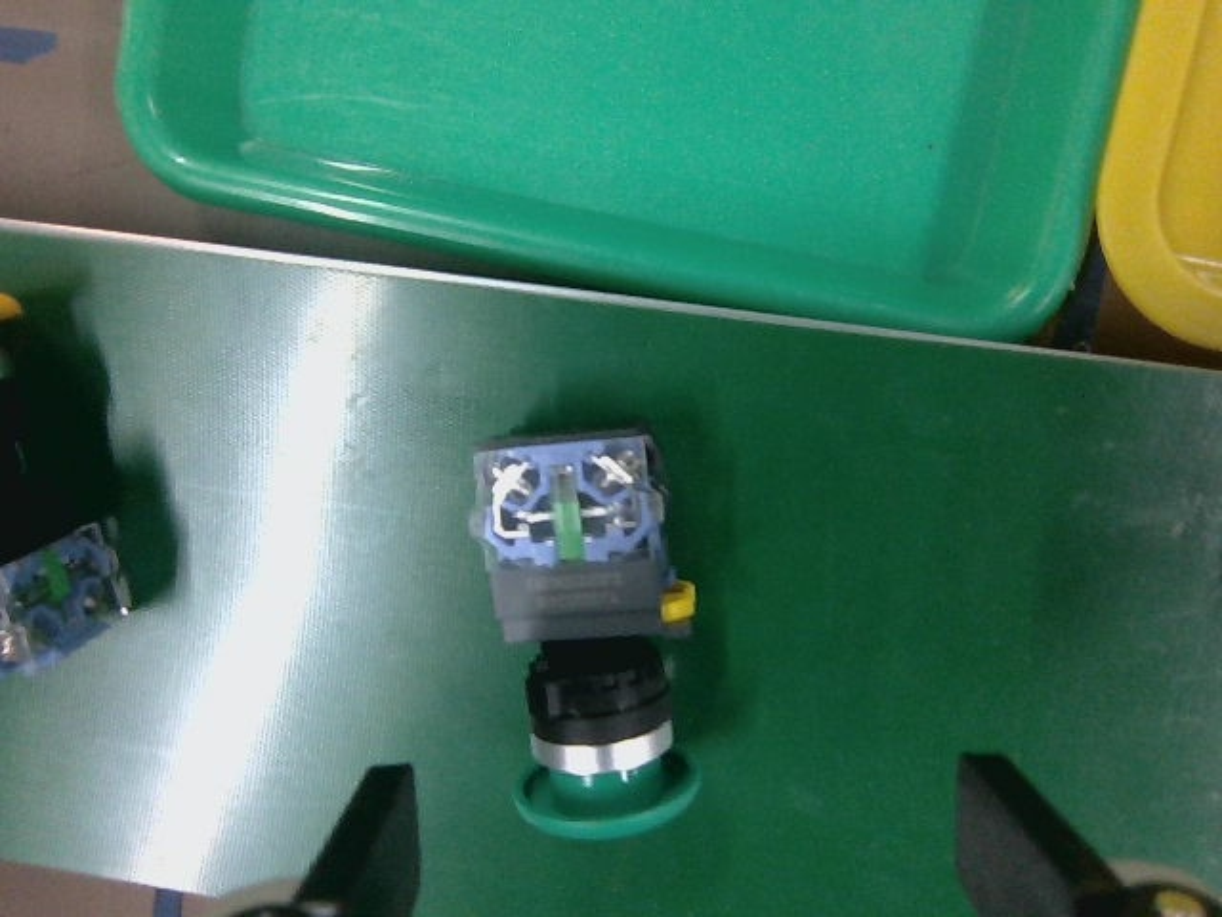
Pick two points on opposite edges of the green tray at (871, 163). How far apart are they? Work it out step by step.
True size ≈ 24.0 cm
Edges: (153, 169), (1096, 169)
Size in pixels = 1096 − 153 = 943 px
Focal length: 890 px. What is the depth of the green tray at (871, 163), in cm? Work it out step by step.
Distance from the camera = focal length × true size / size in pixels = 890 × 24.0 / 943 = 22.7 cm
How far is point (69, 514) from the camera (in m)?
0.188
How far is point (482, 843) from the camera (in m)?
0.206
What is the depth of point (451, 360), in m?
0.190
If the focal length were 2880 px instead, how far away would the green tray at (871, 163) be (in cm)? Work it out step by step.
Distance from the camera = focal length × true size / size in pixels = 2880 × 24.0 / 943 = 73.3 cm
